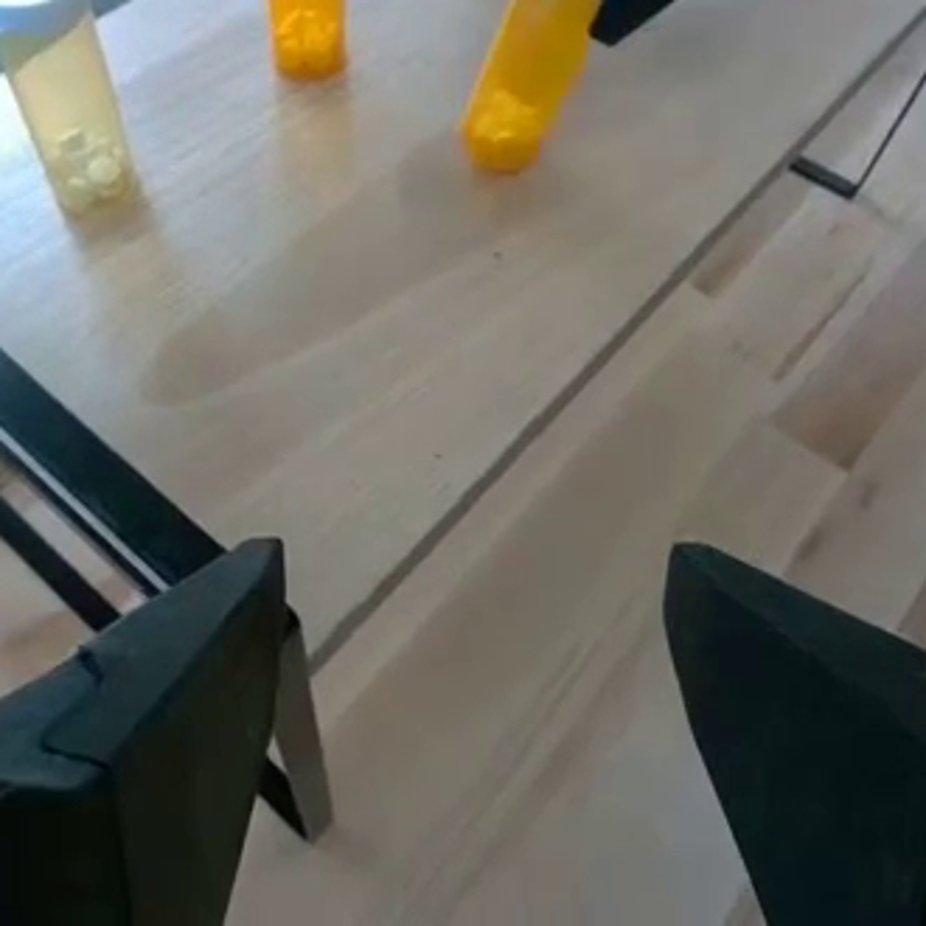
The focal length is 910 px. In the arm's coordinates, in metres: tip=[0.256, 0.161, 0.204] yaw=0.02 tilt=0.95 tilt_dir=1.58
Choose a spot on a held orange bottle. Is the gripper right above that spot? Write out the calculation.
Held orange bottle: pixel (528, 57)
Where the gripper would land: (431, 875)
Gap right in the picture: about 0.019 m
Gap up in the picture: about 0.157 m
Picture right, in the arm's axes = (cos(yaw), sin(yaw)) = (cos(0.02), sin(0.02)) = (1.000, 0.020)
Picture up, in the arm's axes = (-sin(yaw), cos(yaw)) = (-0.020, 1.000)
Move = gap right * picture right + gap up * picture up = 0.019 * (1.000, 0.020) + 0.157 * (-0.020, 1.000) = (0.016, 0.157) m
Target = tip + move = (0.256, 0.161) + (0.016, 0.157) = (0.272, 0.318) m
Distance to move = sqrt(0.016^2 + 0.157^2) = 0.158 m
Lined up (within 0.02 m)? 0.158 >= 0.02, so no
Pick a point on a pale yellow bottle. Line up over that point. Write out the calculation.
Pale yellow bottle: pixel (57, 71)
Where the gripper would land: (431, 875)
Gap right in the picture: about -0.089 m
Gap up in the picture: about 0.136 m
Picture right, in the arm's axes = (cos(yaw), sin(yaw)) = (cos(0.02), sin(0.02)) = (1.000, 0.020)
Picture up, in the arm's axes = (-sin(yaw), cos(yaw)) = (-0.020, 1.000)
Move = gap right * picture right + gap up * picture up = -0.089 * (1.000, 0.020) + 0.136 * (-0.020, 1.000) = (-0.092, 0.134) m
Target = tip + move = (0.256, 0.161) + (-0.092, 0.134) = (0.164, 0.295) m
Distance to move = sqrt((-0.092)^2 + 0.134^2) = 0.163 m
Lined up before moving (within 0.02 m)? 0.163 >= 0.02, so no
